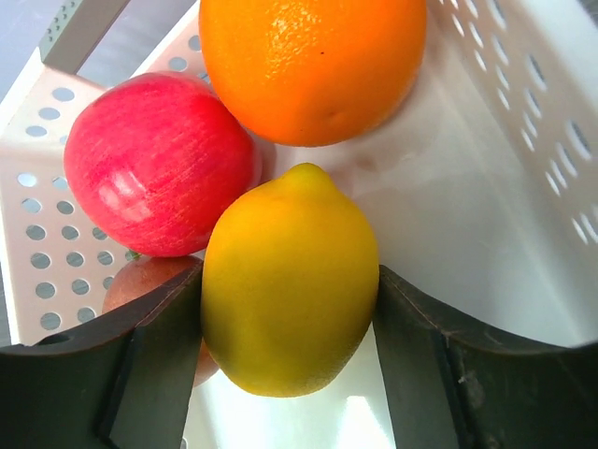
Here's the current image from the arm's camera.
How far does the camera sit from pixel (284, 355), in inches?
About 4.2 in.

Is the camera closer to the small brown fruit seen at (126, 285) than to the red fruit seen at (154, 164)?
no

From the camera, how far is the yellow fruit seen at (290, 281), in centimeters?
It's roughly 10.5 cm from the lens.

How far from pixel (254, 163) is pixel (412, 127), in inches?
Approximately 2.6 in.

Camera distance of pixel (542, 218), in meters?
Roughly 0.115 m from the viewpoint.

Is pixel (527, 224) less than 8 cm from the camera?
no

